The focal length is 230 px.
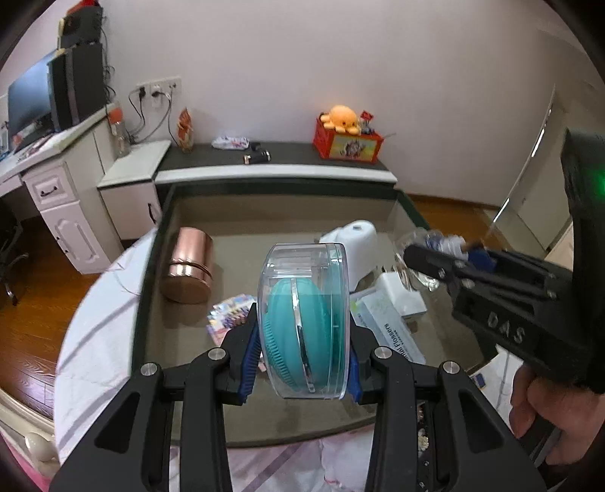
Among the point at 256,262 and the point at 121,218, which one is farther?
the point at 121,218

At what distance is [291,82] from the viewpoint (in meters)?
0.974

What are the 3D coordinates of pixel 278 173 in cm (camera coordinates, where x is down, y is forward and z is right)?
(-32.1, 95.6, -7.9)

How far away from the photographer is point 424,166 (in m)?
1.545

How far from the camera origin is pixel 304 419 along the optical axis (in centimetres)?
14.1

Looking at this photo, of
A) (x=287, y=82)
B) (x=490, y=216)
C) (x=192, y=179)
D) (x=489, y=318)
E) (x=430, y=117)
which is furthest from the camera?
(x=490, y=216)

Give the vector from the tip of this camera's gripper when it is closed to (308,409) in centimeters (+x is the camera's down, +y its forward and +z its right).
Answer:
(8.7, 1.7, 0.9)

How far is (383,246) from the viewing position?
0.924 ft

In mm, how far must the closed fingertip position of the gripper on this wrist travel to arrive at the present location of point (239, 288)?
97

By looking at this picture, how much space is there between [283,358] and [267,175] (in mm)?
943

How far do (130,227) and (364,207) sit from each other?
1.139 metres

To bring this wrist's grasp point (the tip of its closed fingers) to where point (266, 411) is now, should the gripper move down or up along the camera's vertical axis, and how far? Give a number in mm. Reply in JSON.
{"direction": "down", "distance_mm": 86}

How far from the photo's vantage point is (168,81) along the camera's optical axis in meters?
0.794

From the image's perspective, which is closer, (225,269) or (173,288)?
(173,288)

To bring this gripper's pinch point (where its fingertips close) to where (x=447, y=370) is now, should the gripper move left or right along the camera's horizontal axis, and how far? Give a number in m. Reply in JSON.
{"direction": "right", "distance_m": 0.053}

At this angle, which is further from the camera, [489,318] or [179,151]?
[179,151]

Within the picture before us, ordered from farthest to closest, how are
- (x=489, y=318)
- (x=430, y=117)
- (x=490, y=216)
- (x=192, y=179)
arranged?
(x=490, y=216) → (x=430, y=117) → (x=192, y=179) → (x=489, y=318)

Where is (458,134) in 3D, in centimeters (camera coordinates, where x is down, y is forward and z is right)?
(-90.7, 134.0, 127.6)

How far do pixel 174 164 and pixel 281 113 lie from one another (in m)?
0.616

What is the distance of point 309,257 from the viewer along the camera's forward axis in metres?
0.088

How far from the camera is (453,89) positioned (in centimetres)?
104.9

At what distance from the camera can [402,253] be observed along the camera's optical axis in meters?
0.162

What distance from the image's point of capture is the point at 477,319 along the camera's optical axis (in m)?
0.074

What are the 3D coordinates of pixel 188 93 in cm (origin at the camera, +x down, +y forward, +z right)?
(-77.8, 87.9, -54.0)

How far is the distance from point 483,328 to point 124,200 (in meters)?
1.176

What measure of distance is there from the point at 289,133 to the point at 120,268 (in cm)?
120.7

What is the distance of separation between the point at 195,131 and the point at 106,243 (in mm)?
737
